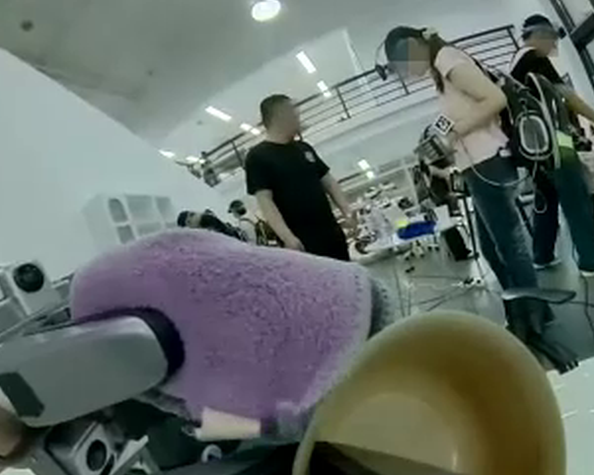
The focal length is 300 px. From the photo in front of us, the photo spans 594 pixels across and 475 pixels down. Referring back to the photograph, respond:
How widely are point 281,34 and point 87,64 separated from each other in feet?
12.31

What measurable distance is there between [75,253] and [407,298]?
9.774 feet

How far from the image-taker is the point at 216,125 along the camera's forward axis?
7.16 metres

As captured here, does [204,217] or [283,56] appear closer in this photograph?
[204,217]

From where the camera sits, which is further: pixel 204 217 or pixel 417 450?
pixel 204 217

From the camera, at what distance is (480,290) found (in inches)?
81.87

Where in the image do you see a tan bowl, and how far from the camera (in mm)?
(452, 410), 119 mm

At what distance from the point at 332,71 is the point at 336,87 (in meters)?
0.59

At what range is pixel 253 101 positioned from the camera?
22.787 feet

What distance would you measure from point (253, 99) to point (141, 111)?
2.60 meters

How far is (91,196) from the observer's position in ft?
8.66

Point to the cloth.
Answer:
(239, 310)

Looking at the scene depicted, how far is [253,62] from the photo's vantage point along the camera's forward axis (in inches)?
245.91

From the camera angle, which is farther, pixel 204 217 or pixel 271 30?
pixel 271 30

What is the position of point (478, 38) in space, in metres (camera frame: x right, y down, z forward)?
(3.436, -4.064, 4.956)

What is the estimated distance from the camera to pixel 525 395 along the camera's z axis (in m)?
0.11

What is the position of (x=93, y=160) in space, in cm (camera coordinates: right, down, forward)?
(-208.9, -86.5, 281.7)

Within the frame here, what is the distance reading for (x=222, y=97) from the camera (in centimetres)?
675.8

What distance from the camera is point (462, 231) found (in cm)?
330.6
